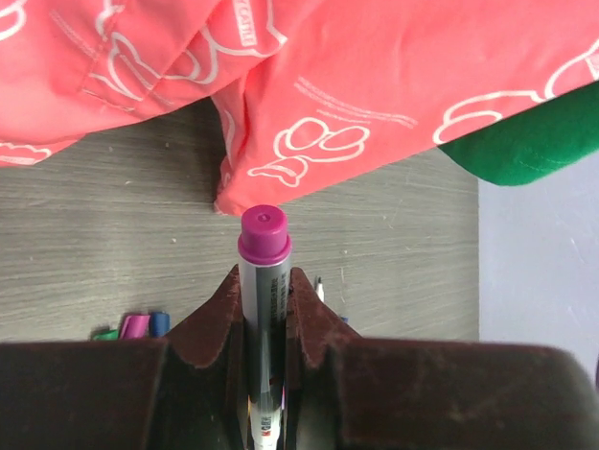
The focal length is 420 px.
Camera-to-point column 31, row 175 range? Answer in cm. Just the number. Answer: 23.3
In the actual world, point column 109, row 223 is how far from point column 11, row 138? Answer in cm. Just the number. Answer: 10.9
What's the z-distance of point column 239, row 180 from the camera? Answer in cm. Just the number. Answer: 21.5
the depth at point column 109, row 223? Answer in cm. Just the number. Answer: 26.6
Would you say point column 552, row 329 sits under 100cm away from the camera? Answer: yes
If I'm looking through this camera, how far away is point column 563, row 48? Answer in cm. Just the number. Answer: 12.2
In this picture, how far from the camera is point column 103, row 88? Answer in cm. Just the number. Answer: 15.2
